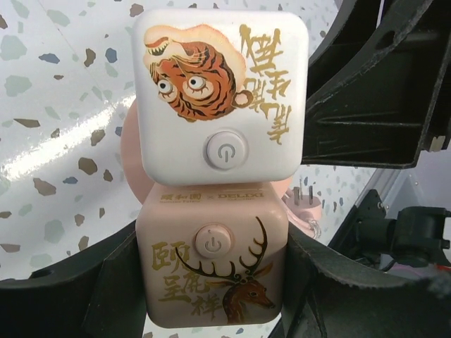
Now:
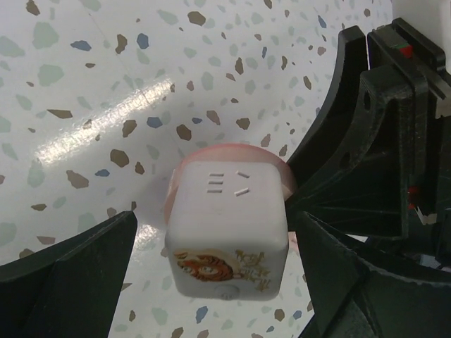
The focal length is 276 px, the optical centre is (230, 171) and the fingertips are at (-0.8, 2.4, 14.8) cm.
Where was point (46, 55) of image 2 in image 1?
[14, 67]
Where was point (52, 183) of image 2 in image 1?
[18, 190]
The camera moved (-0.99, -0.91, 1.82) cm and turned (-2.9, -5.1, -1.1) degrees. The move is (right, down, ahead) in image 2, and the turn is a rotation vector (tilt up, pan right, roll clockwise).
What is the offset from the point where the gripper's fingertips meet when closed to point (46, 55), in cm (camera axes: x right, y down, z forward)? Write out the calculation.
Same point in image 1: (14, 67)
Lens distortion: small
With the camera's turn undone = (14, 67) rotated by (2.9, 5.1, 1.1) degrees = (49, 54)
Disparity in x = 49 - 46 = 3 px, too small to triangulate
Depth: about 23.1 cm
Right of the camera: about -15.6 cm
Down from the camera: about -9.8 cm
From the fingertips = (right, down, depth) - fingertips = (-15.6, -9.8, 23.1) - (-0.8, 2.4, 14.8) = (-14.8, -12.2, 8.3) cm
Between the fingers? no
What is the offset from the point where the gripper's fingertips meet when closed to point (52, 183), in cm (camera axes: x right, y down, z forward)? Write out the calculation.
Same point in image 1: (18, 190)
Lens distortion: small
With the camera's turn undone = (18, 190) rotated by (2.9, 5.1, 1.1) degrees = (55, 172)
Disparity in y = 172 - 183 = -11 px
Pixels from centre = 172 - 171 = 1 px
Depth = (focal length * move down - pixels from centre * move ahead) / disparity = (276 * (-0.91) - 1 * 1.82) / (-11) = (-251.16 - 1.82) / (-11) = -252.98 / (-11) = 23.0 cm
Right of the camera: about -15.0 cm
Down from the camera: about 1.0 cm
From the fingertips = (right, down, depth) - fingertips = (-15.0, 1.0, 23.0) - (-0.8, 2.4, 14.8) = (-14.2, -1.4, 8.2) cm
Between the fingers? no
